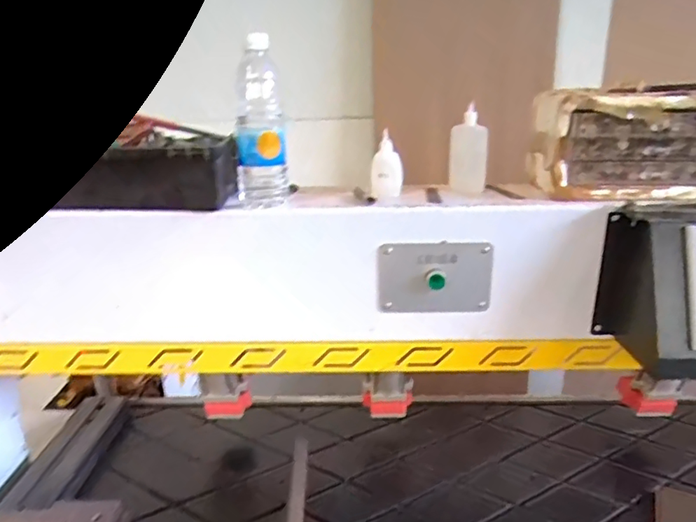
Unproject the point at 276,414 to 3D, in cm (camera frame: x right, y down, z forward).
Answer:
(-13.8, 29.6, 103.8)

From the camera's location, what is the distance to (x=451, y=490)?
2.729ft

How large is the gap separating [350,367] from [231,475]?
30.9 centimetres

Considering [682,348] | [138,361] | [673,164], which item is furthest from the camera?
[138,361]

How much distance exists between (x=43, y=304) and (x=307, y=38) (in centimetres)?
125.9

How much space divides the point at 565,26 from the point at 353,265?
209.1cm

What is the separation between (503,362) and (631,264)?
214 millimetres

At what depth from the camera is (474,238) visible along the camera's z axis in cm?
70.7

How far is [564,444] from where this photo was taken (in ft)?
3.107

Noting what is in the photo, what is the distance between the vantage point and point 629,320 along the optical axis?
73.4 centimetres

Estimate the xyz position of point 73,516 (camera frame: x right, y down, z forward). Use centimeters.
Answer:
(-38.9, 36.2, 76.2)

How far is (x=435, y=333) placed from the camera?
758 mm

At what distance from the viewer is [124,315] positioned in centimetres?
77.7

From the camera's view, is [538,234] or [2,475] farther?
[2,475]

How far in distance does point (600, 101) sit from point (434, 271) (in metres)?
0.302

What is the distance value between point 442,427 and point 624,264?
1.592ft

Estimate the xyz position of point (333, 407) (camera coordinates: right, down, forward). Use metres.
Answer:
(-0.028, 0.291, 1.068)

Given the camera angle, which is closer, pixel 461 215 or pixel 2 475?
pixel 461 215

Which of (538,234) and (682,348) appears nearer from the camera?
(682,348)

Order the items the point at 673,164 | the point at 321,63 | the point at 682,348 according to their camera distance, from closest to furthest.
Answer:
the point at 682,348 < the point at 673,164 < the point at 321,63

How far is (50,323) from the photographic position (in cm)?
76.0

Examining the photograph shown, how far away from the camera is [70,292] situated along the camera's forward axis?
75.2cm

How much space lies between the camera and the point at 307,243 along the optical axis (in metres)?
0.734
